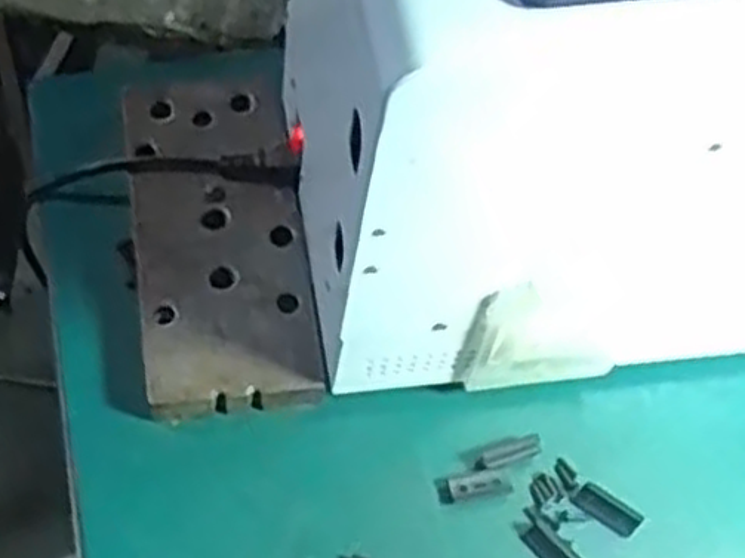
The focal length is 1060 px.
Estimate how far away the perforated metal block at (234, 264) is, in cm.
66.4
